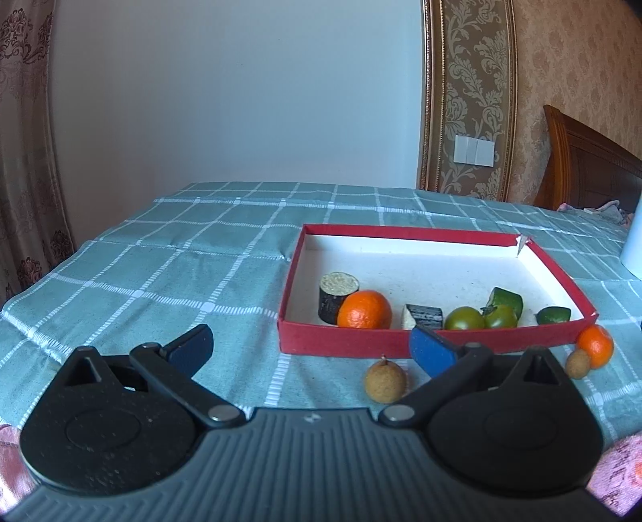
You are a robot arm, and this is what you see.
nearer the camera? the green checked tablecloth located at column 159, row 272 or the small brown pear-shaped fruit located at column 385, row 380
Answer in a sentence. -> Comparing the green checked tablecloth located at column 159, row 272 with the small brown pear-shaped fruit located at column 385, row 380, the nearer to the camera is the small brown pear-shaped fruit.
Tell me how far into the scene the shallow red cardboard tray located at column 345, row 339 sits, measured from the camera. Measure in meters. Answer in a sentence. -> The shallow red cardboard tray located at column 345, row 339 has a depth from the camera of 0.200 meters.
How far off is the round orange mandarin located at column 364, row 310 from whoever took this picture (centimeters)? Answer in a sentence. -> The round orange mandarin located at column 364, row 310 sits 20.2 centimeters from the camera.
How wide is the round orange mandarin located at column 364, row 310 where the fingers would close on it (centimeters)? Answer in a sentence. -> Edge to edge, the round orange mandarin located at column 364, row 310 spans 3.8 centimeters.
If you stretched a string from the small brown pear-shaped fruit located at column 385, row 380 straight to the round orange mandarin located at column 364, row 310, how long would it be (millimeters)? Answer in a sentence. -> Going straight from the small brown pear-shaped fruit located at column 385, row 380 to the round orange mandarin located at column 364, row 310 covers 53 millimeters.
